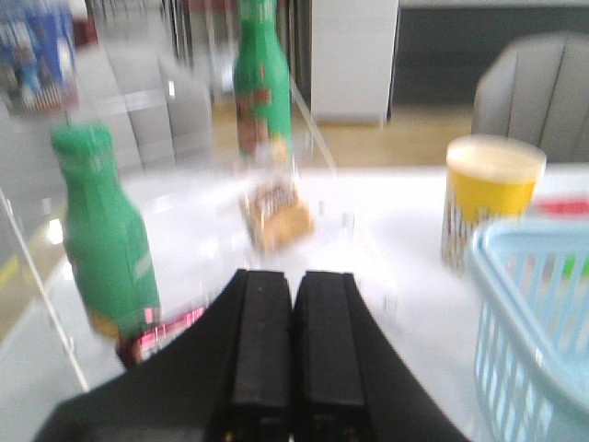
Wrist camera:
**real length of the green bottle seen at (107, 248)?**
Roughly 18.8 centimetres at its longest.

